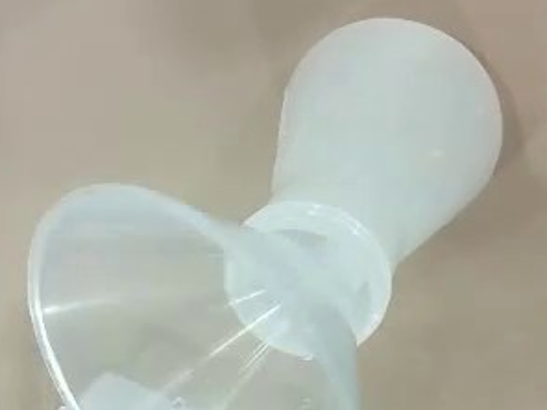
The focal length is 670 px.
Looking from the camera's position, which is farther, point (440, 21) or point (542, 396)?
point (542, 396)

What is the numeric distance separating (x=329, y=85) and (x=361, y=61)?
0.76 inches

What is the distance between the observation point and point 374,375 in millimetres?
392

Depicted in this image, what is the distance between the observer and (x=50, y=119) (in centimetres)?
39.0

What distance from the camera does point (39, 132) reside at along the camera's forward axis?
0.395 metres

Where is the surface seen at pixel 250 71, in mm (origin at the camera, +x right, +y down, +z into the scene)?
(-12, -69, 339)

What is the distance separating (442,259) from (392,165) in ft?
0.496

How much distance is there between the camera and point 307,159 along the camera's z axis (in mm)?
207

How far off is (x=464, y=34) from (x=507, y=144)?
57mm

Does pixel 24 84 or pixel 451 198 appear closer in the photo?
pixel 451 198

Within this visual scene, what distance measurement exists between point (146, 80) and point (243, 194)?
8.2cm

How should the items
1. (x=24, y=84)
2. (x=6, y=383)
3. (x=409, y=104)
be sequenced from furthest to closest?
(x=6, y=383), (x=24, y=84), (x=409, y=104)

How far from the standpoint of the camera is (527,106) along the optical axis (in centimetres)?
29.9

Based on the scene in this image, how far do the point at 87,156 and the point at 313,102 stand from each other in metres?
0.189

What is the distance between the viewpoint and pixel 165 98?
14.20 inches

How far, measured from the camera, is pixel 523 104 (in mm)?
300

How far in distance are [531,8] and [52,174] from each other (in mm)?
291

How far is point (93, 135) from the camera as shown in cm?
38.5

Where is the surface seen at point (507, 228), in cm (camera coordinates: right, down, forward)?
(11.8, 0.9, 32.7)

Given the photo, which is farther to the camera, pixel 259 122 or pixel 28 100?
pixel 28 100

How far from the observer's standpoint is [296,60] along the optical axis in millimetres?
329

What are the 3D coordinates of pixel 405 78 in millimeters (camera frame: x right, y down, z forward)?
(50, -49, 251)

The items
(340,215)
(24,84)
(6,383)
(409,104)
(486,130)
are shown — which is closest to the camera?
(340,215)
